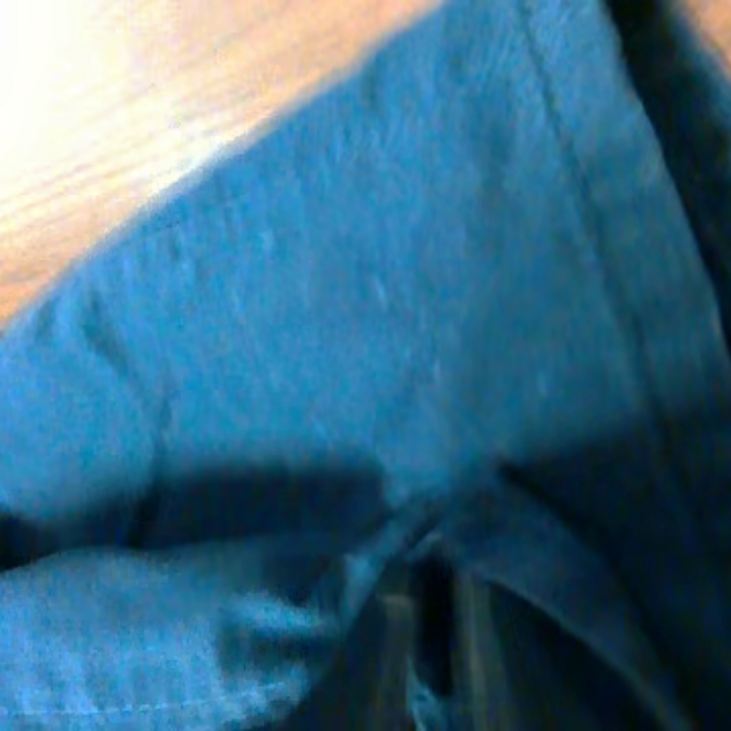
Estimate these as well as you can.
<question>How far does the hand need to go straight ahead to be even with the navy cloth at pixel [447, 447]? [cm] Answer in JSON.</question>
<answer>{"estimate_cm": 2}</answer>
